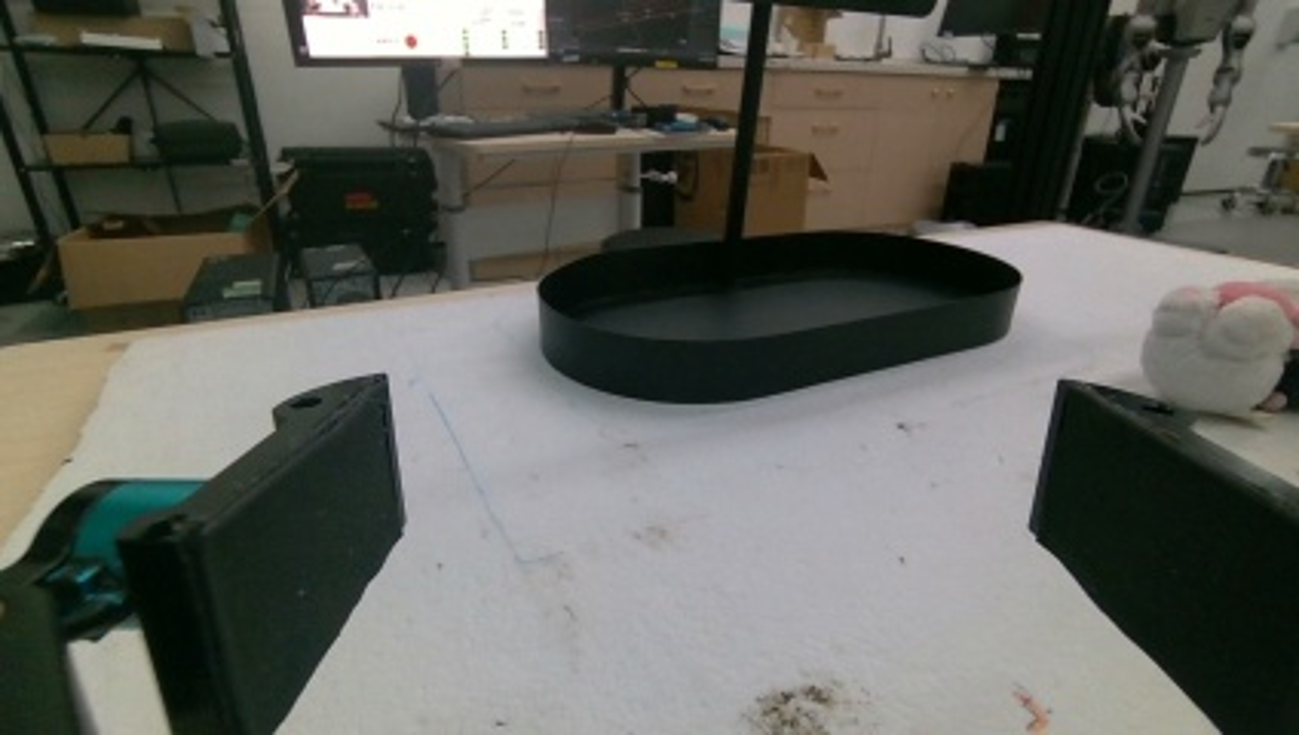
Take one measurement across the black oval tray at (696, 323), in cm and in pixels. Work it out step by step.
Actual size ≈ 25.7 cm
Edge pixels: (540, 337), (1016, 295)
Apparent size = √((1016 − 540)² + (337 − 295)²) = 478 px
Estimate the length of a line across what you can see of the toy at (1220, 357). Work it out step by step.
Actual size ≈ 5.4 cm
Edge pixels: (1220, 286), (1220, 411)
Apparent size = 411 − 286 = 125 px
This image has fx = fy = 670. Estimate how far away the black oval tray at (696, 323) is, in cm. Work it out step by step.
Depth = focal length × actual size / apparent size = 670 × 25.7 / 478 = 36.0 cm
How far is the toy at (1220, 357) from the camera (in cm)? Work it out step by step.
Depth = focal length × actual size / apparent size = 670 × 5.4 / 125 = 28.9 cm
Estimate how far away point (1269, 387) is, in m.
0.28
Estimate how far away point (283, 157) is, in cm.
244.2
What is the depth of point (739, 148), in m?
0.41
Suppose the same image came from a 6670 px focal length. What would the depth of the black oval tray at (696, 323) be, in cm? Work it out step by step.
Depth = focal length × actual size / apparent size = 6670 × 25.7 / 478 = 358.6 cm
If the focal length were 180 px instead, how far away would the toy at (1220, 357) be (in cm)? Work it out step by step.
Depth = focal length × actual size / apparent size = 180 × 5.4 / 125 = 7.8 cm
